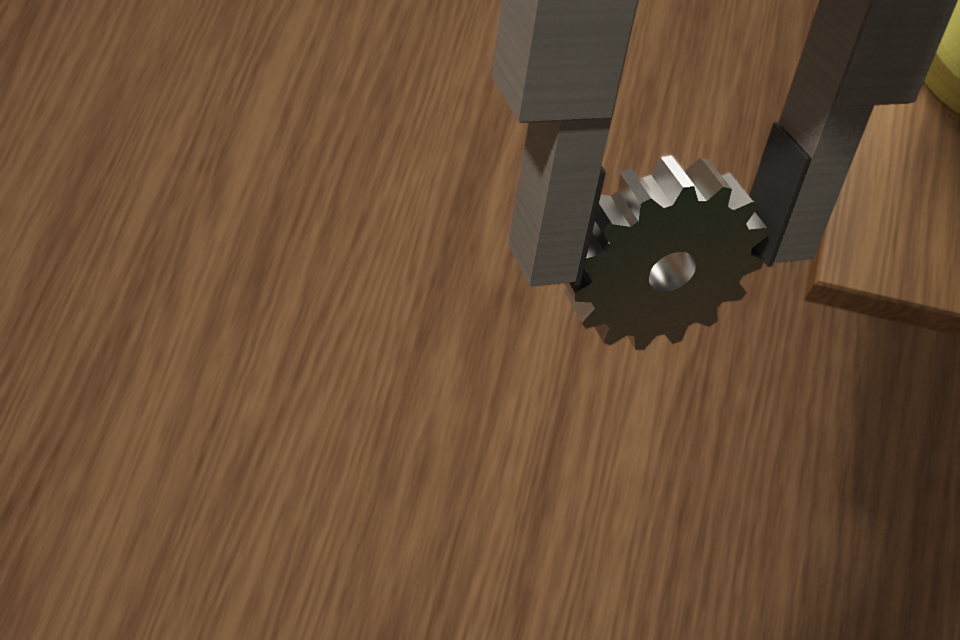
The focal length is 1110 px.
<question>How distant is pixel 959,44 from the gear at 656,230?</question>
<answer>53.8 cm.</answer>
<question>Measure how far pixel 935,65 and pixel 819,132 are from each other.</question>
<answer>51.7 cm.</answer>
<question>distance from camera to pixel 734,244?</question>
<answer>30.1 cm.</answer>
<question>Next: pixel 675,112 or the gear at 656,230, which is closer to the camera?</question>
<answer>The gear at 656,230.</answer>
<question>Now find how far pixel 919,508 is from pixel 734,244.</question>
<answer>137.1 cm.</answer>
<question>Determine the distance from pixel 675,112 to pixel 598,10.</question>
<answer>158.7 cm.</answer>
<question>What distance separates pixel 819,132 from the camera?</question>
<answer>28.1 cm.</answer>
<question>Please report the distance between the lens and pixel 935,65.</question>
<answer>73.5 cm.</answer>
